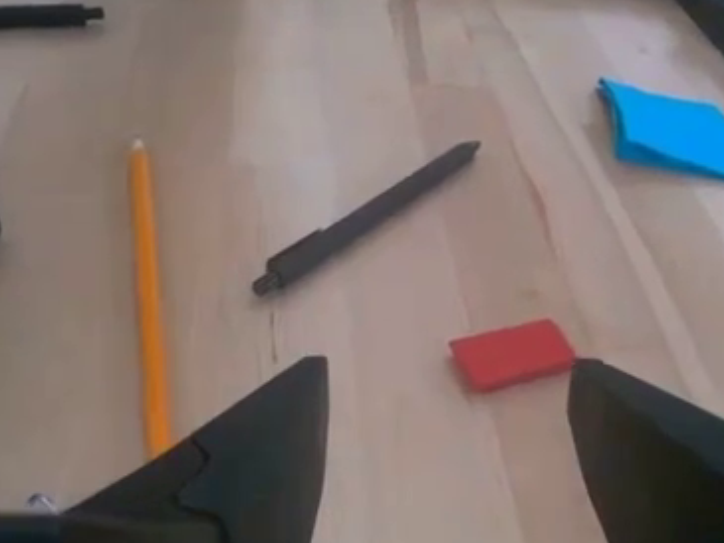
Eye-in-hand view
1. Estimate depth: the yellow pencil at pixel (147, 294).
0.226 m
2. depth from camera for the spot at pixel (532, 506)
0.197 m
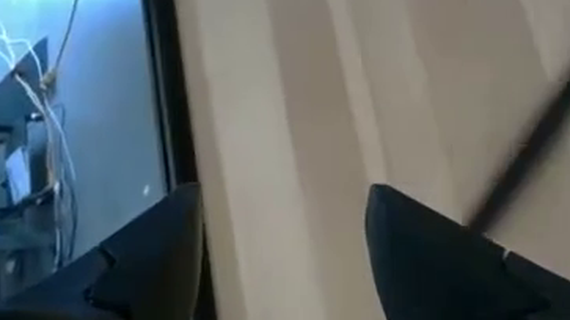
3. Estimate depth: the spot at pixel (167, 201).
0.093 m
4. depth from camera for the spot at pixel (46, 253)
2.762 m
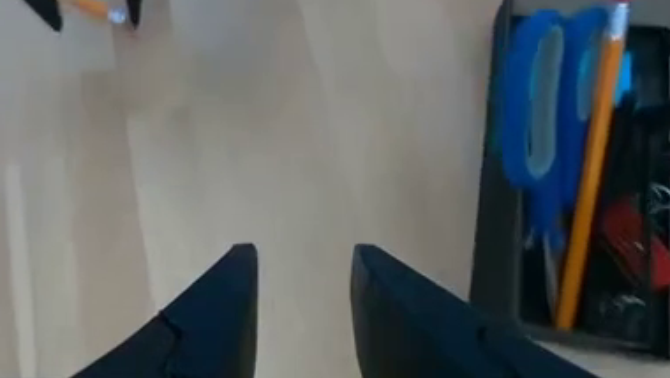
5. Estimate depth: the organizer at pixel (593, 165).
0.308 m
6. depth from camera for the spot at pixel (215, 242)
0.364 m
